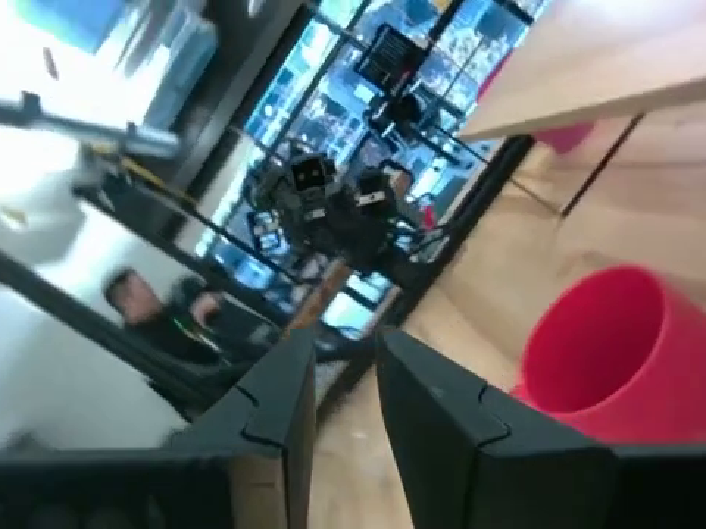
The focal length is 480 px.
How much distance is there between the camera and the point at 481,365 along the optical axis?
19.78 inches

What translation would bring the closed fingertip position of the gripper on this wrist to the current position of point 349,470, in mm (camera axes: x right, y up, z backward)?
(-7, -250, -513)

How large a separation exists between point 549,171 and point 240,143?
4.07 meters

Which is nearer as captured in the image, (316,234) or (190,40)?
(316,234)

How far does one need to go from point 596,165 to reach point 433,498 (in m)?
0.54

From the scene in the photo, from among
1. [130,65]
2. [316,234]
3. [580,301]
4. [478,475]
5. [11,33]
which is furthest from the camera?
[130,65]

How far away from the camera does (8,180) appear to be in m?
2.84

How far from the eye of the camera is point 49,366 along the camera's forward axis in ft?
12.38

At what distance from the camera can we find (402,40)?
3.85 metres

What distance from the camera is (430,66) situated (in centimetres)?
391.7

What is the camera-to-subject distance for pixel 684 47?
0.20m

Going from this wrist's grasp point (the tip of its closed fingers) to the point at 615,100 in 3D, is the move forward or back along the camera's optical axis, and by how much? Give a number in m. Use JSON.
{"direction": "forward", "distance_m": 0.123}

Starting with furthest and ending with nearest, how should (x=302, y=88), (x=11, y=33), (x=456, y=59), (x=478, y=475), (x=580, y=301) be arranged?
(x=302, y=88)
(x=456, y=59)
(x=11, y=33)
(x=580, y=301)
(x=478, y=475)

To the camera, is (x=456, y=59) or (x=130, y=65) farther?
(x=456, y=59)

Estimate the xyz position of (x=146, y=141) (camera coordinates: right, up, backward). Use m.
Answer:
(-1.659, 0.985, -3.708)

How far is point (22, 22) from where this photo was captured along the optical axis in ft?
8.09

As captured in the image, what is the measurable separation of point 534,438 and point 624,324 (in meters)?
0.24

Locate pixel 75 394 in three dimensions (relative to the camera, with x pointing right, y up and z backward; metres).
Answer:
(-2.321, -1.091, -3.811)

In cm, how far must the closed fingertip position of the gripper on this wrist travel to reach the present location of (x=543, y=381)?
19.3

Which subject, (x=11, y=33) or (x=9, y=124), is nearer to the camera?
(x=9, y=124)

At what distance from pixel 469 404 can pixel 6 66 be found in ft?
10.88

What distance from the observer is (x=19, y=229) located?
123.76 inches

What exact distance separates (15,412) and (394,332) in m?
4.83

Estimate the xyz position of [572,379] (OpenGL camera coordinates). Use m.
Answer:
(0.122, -0.064, -0.278)

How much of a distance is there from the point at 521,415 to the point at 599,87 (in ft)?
0.79

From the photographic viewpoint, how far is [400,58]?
3878 mm

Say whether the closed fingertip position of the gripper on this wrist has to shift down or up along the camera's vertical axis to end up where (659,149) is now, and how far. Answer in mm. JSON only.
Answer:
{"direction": "up", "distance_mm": 122}
